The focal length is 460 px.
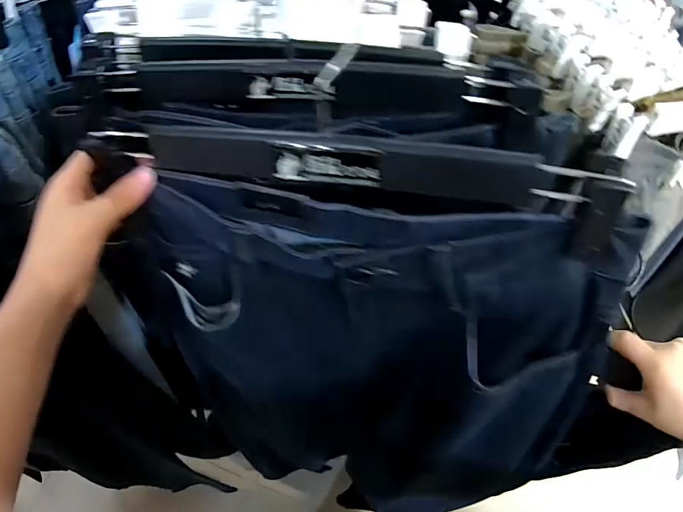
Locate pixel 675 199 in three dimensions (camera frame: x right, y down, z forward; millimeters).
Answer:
(459, -69, 510)

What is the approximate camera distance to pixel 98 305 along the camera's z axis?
0.517 metres

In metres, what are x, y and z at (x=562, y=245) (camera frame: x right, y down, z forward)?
(0.129, -0.004, 0.248)

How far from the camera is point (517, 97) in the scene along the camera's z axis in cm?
27.1

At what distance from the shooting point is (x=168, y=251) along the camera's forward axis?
0.349 meters

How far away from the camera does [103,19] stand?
344mm

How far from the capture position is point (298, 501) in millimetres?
1203

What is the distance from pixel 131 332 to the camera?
0.601m

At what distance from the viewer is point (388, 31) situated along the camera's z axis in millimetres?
360

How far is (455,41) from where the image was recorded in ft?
1.041

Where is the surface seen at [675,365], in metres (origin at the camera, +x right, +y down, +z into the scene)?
(0.256, 0.090, 0.281)

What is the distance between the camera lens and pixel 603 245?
233mm
